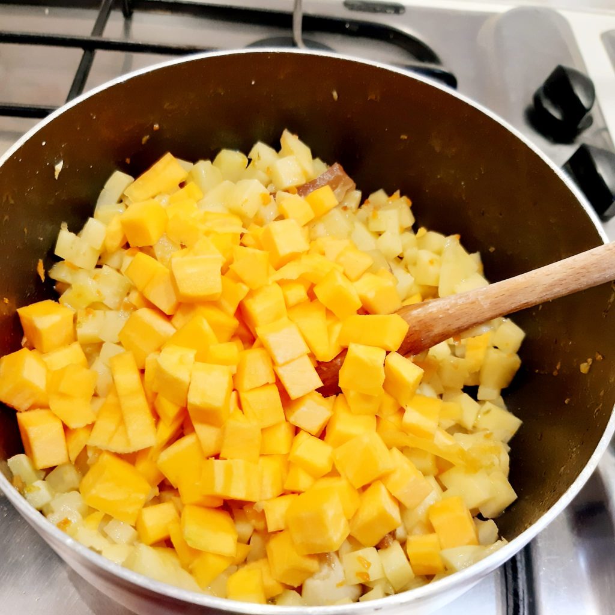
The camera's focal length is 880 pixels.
I need to know: is the squash cube with skin edge at pixel 132,402 nearer the camera than the black stove knob at pixel 563,104 is? Return a boolean.

True

How much distance separates the camera from point 336,10? (in cm)

43.5

i need the depth for the diced butternut squash at pixel 317,522
(in cm)

29.0

Compare the depth of the pale potato cube at pixel 396,565 and point 110,184. Which is farther?

point 110,184

